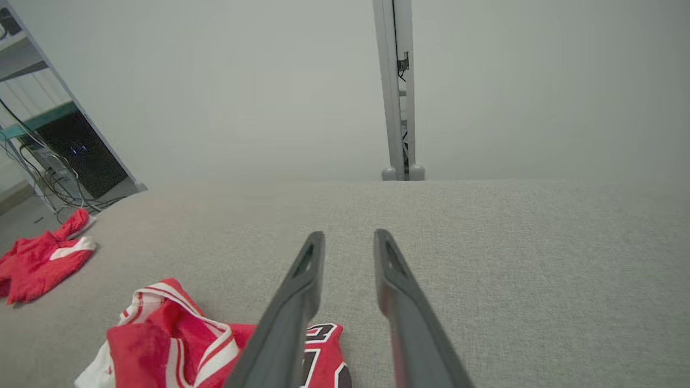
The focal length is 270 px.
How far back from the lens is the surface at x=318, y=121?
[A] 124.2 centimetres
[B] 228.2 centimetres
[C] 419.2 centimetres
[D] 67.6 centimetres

[D]

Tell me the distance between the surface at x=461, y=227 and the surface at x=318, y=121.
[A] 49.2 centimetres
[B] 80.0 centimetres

[A]

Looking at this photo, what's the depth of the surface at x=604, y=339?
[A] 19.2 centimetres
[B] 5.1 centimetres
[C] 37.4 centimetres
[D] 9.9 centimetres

[A]

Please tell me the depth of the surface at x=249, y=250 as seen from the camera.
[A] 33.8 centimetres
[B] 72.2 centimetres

[A]

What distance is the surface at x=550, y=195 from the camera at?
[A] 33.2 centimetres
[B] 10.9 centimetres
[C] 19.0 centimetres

[A]

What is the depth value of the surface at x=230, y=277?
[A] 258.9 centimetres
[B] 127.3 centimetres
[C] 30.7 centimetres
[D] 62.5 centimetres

[C]

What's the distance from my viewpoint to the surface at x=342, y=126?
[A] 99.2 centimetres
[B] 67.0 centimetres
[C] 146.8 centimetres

[B]

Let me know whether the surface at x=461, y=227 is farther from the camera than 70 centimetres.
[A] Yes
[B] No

[B]

